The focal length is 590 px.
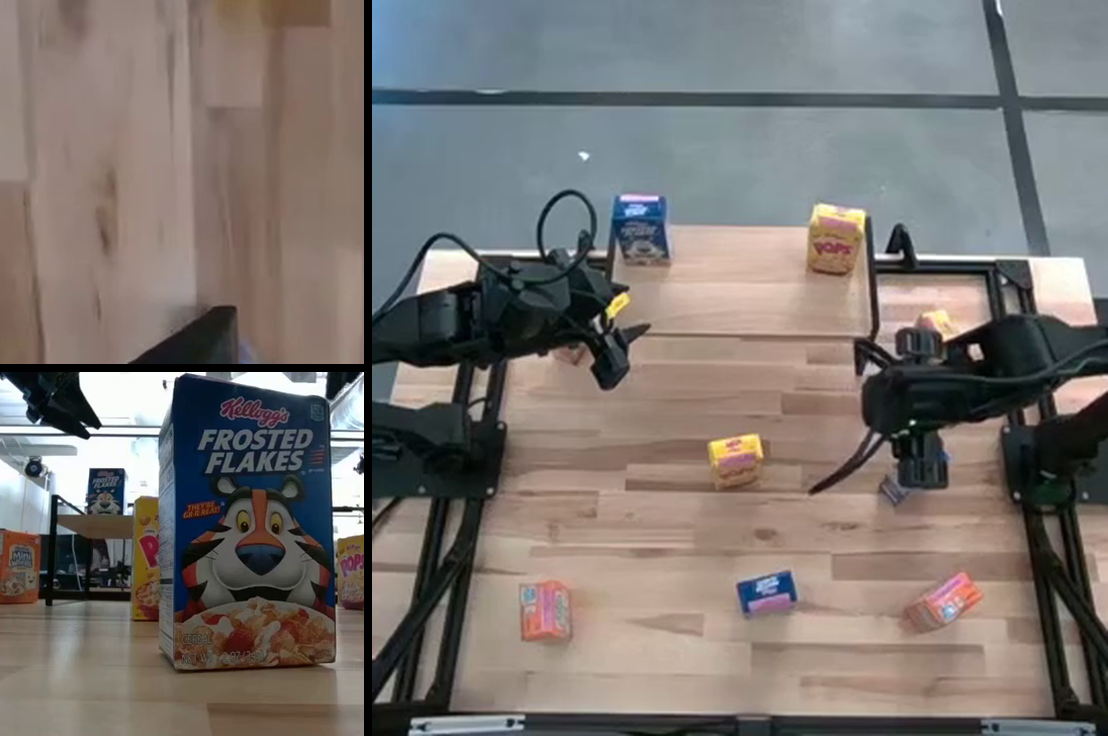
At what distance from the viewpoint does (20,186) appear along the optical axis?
1.199 feet

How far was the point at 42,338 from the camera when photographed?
1.184ft

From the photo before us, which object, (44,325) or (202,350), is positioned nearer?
(202,350)

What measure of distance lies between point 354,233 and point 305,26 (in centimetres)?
13.3

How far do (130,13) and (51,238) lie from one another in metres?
0.141

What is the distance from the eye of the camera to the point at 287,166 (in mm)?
361

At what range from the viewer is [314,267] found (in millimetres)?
357

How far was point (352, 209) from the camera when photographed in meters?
0.358

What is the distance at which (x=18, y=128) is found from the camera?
367 millimetres

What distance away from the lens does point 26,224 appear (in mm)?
364

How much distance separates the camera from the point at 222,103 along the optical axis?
0.364m

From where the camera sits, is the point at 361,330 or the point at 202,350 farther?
the point at 361,330

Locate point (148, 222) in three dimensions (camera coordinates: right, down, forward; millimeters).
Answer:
(-18, 25, 362)

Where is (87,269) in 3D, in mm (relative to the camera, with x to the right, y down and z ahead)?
(-54, 52, 362)

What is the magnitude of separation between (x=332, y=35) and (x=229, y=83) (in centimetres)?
7.2

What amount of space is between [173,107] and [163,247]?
0.085 metres

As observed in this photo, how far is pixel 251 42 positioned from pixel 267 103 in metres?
0.039

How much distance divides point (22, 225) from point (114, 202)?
5.3 cm

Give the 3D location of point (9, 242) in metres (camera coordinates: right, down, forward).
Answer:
(-0.096, 0.036, 0.364)

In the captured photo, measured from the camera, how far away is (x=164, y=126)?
1.195 ft
